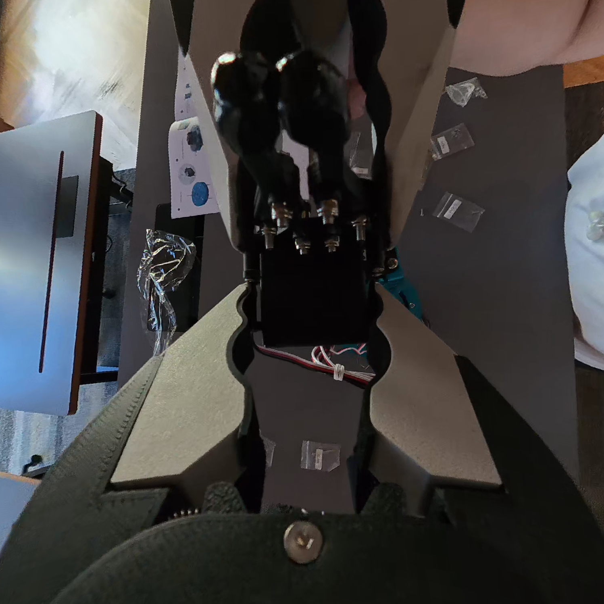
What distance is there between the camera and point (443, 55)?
3.79 inches

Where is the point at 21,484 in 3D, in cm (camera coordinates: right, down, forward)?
(-104.5, 69.2, 122.8)

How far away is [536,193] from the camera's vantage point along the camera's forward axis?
0.447m

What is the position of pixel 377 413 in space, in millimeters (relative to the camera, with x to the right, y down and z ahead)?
(18, 26, 73)

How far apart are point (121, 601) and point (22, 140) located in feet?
6.674

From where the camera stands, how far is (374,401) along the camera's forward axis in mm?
77

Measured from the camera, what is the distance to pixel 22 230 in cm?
143.0

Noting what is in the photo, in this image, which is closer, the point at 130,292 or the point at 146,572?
the point at 146,572

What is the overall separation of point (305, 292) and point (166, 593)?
84 mm

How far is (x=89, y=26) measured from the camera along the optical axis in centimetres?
252.5

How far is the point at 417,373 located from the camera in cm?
8.4

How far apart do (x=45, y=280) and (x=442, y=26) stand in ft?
5.373

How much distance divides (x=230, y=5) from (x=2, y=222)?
1.883 metres

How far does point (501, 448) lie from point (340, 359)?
1.430 ft

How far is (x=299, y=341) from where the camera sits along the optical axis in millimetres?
116

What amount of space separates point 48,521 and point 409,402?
74mm

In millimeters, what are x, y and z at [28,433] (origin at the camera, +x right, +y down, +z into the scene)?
(-1803, 889, 2191)

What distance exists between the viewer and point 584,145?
127.0 cm

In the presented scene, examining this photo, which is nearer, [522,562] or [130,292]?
[522,562]

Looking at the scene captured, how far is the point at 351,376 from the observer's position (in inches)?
18.27
